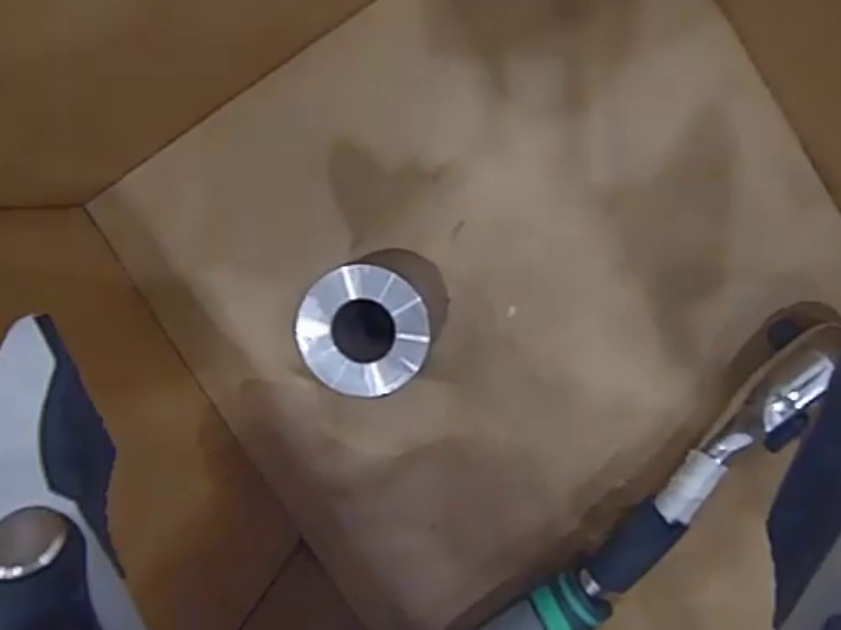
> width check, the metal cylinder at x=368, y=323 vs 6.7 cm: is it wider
no
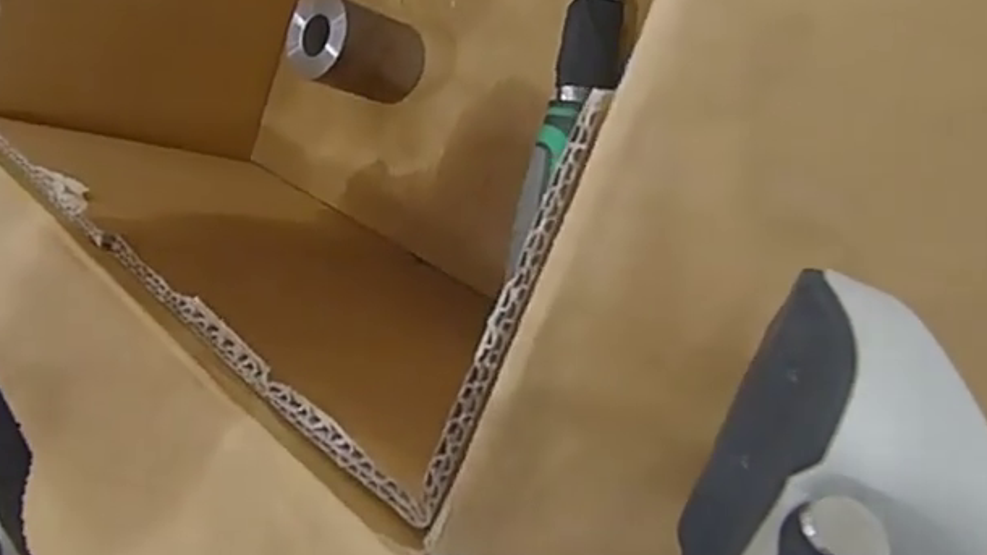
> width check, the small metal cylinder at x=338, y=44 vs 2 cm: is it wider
yes
